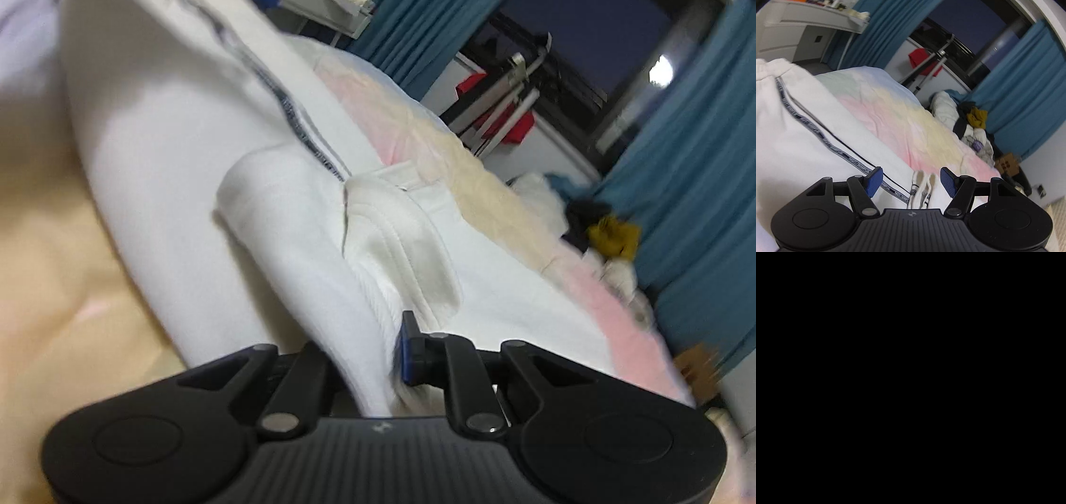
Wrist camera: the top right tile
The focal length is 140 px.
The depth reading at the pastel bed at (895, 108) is 47.4 cm.
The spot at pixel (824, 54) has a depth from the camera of 144.4 cm.
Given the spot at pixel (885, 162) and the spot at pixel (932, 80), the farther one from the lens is the spot at pixel (932, 80).
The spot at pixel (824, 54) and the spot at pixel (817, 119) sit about 188.7 cm from each other.
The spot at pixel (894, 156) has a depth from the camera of 30.8 cm.
